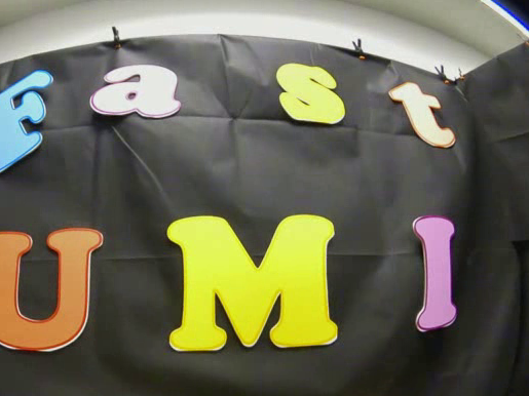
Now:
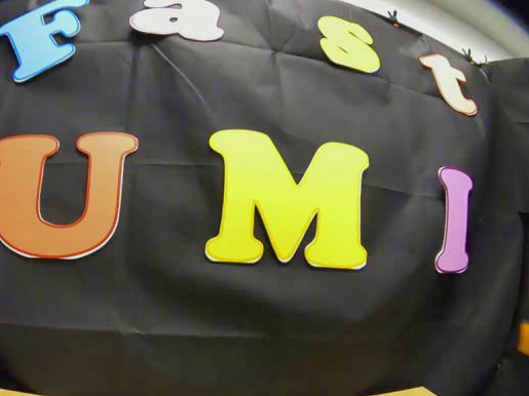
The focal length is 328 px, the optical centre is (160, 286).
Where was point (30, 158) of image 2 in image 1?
[7, 255]
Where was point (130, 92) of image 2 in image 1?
[94, 183]
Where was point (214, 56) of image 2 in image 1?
[171, 135]
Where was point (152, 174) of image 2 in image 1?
[117, 269]
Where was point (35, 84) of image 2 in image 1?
[8, 176]
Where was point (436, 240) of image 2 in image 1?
[415, 299]
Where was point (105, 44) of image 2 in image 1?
[69, 130]
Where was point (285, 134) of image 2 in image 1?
[243, 215]
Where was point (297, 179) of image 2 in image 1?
[257, 261]
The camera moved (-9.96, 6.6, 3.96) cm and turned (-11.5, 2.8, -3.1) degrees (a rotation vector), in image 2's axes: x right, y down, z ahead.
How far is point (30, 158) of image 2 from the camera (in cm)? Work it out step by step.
Same point in image 1: (7, 255)
Lens distortion: too large to triangulate
Estimated depth ≈ 58.4 cm
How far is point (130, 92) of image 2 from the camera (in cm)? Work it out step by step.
Same point in image 1: (94, 183)
Lens distortion: too large to triangulate
Estimated depth ≈ 56.9 cm
